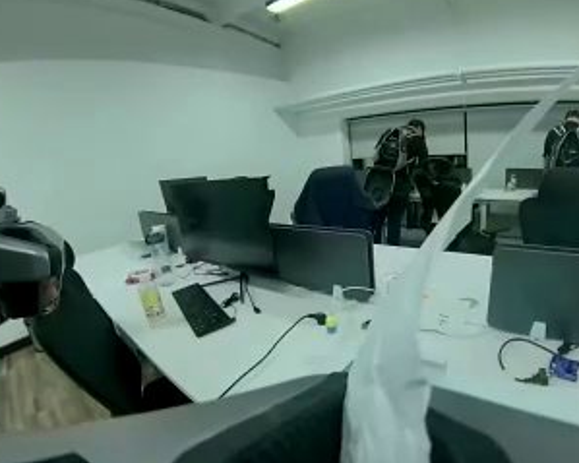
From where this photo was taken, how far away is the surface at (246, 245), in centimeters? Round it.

110 cm

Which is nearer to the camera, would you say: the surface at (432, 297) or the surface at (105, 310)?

the surface at (432, 297)

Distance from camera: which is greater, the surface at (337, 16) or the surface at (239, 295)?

the surface at (337, 16)

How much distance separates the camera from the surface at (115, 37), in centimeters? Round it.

268 cm

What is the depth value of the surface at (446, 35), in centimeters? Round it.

269 cm

